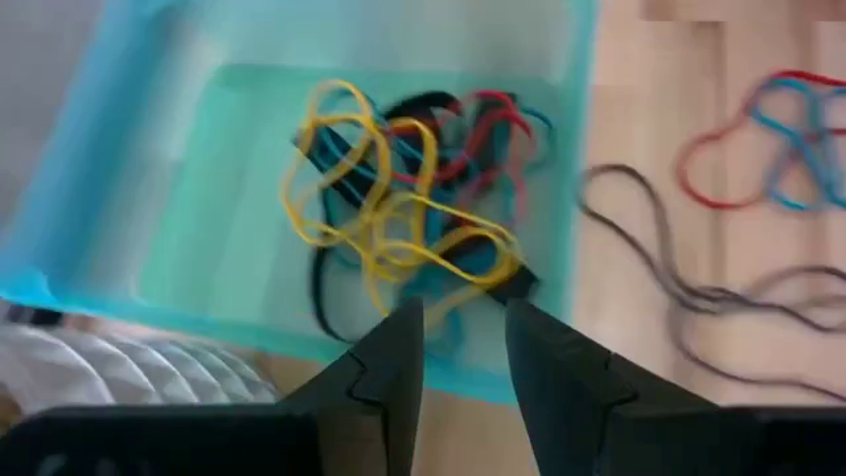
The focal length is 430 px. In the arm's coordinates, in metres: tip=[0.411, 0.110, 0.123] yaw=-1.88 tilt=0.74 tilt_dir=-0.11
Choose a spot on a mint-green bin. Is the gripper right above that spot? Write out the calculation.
Mint-green bin: at (151, 239)
Going straight down, the gripper lands at: (489, 361)
Gap right in the image ≈ -0.204 m
Gap up in the image ≈ 0.077 m
Image right, in the arm's axes = (cos(yaw), sin(yaw)) = (cos(-1.88), sin(-1.88)) = (-0.304, -0.953)
Image up, in the arm's axes = (-sin(yaw), cos(yaw)) = (0.953, -0.304)
Move = gap right × image right + gap up × image up = -0.204 × (-0.304, -0.953) + 0.077 × (0.953, -0.304) = (0.135, 0.171) m
Goal = tip + move = (0.411, 0.110) + (0.135, 0.171) = (0.546, 0.281) m
Length of the move = √(0.135² + 0.171²) = 0.218 m
Lined up (within 0.02 m)? 0.218 ≥ 0.02, so no
